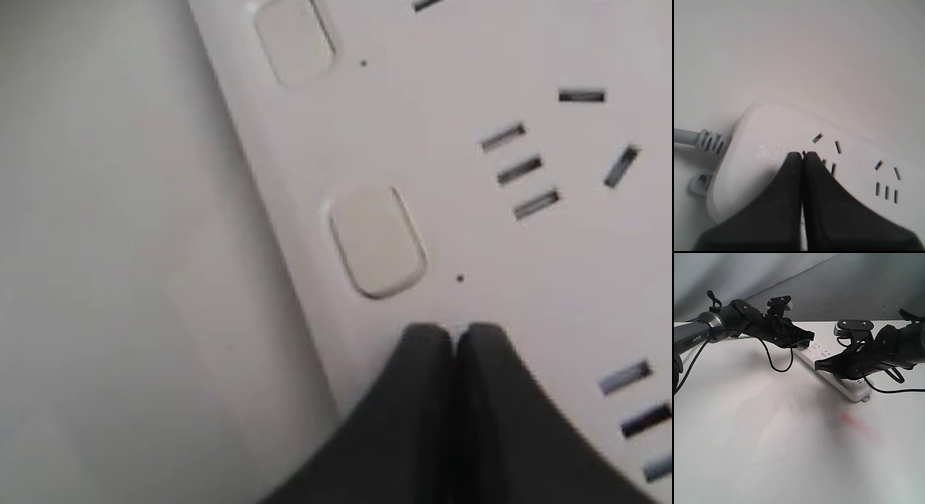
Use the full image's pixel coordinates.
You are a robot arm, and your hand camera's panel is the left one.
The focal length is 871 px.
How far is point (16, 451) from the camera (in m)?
0.155
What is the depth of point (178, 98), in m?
0.170
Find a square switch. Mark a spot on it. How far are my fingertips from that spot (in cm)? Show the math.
Where the fingertips would meet: at (456, 438), depth ≈ 12.0 cm
Square switch: at (375, 240), depth ≈ 13.5 cm
Ahead = object depth - fingertip depth = 13.5 - 12.0 = 1.5 cm
Right of the fingertips ≈ -1.2 cm
Down from the fingertips ≈ -2.6 cm
Distance = √(ahead² + right² + down²) = √(1.5² + (-1.2)² + (-2.6)²) = 3.2 cm
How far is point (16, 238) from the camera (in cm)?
16.7
